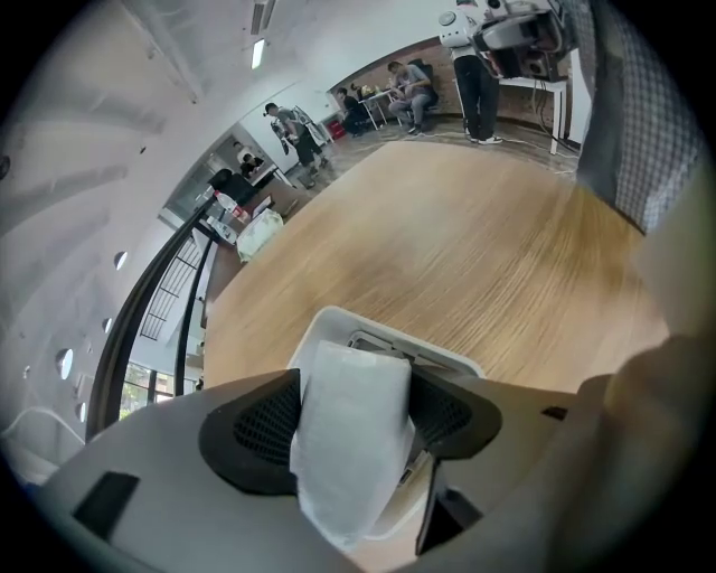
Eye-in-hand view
When you look at this picture and think about how far things are from the camera, which would you say is nearer, the holder seen at (x=324, y=331) or the spot at (x=317, y=226)? Reply in plain English. The holder seen at (x=324, y=331) is nearer.
Now find how far the spot at (x=383, y=215) is from the spot at (x=387, y=132). Measure in inches. Reply in plain English. The distance is about 146.5 in.
i need the depth for the spot at (x=512, y=276)
Measure in inches. Reply in plain English. Its depth is about 5.3 in.
Is the spot at (x=318, y=367) out past 2 in from the camera? True or false? true
Now determine: the spot at (x=399, y=204) or the spot at (x=387, y=132), which is farther from the camera? Reply in plain English. The spot at (x=387, y=132) is deeper.
